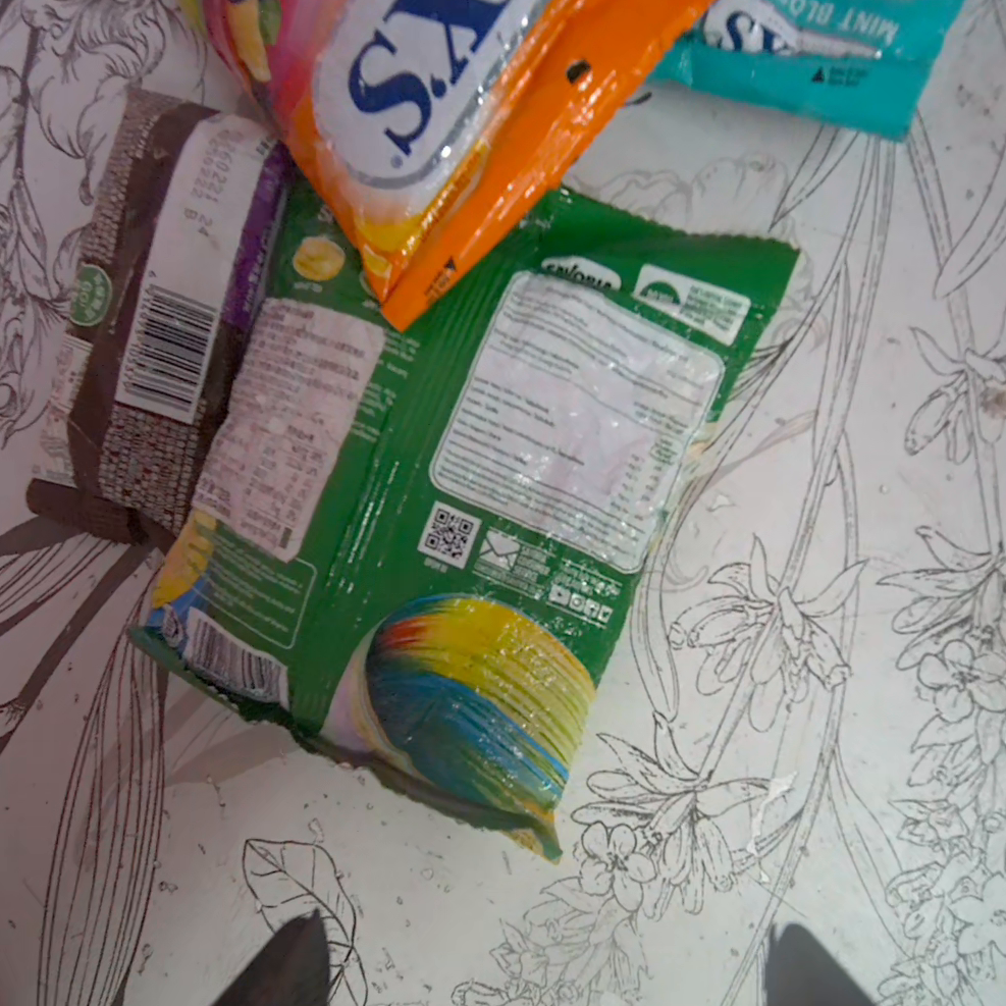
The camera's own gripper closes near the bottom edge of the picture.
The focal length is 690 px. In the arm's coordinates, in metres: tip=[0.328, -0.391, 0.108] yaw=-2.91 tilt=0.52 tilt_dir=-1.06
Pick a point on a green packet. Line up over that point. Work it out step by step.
Green packet: at (393, 592)
Going straight down, the gripper lands at: (590, 778)
Offset right in the image ≈ -0.044 m
Offset up in the image ≈ 0.048 m
Image right, in the arm's axes = (cos(yaw), sin(yaw)) = (cos(-2.91), sin(-2.91)) = (-0.973, -0.230)
Image up, in the arm's axes = (-sin(yaw), cos(yaw)) = (0.230, -0.973)
Move = offset right · image right + offset up · image up = -0.044 · (-0.973, -0.230) + 0.048 · (0.230, -0.973) = (0.054, -0.037) m
New position = tip + move = (0.328, -0.391) + (0.054, -0.037) = (0.382, -0.428) m
Length of the move = √(0.054² + (-0.037)²) = 0.065 m
Lined up to begin with (within 0.02 m)? 0.065 ≥ 0.02, so no
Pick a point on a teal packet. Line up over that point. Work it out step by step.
Teal packet: at (808, 44)
Going straight down, the gripper lands at: (590, 778)
Offset right in the image ≈ 0.055 m
Offset up in the image ≈ 0.168 m
Image right, in the arm's axes = (cos(yaw), sin(yaw)) = (cos(-2.91), sin(-2.91)) = (-0.973, -0.230)
Image up, in the arm's axes = (-sin(yaw), cos(yaw)) = (0.230, -0.973)
Move = offset right · image right + offset up · image up = 0.055 · (-0.973, -0.230) + 0.168 · (0.230, -0.973) = (-0.015, -0.176) m
New position = tip + move = (0.328, -0.391) + (-0.015, -0.176) = (0.313, -0.567) m
Length of the move = √((-0.015)² + (-0.176)²) = 0.177 m
Lined up to begin with (within 0.02 m)? 0.177 ≥ 0.02, so no
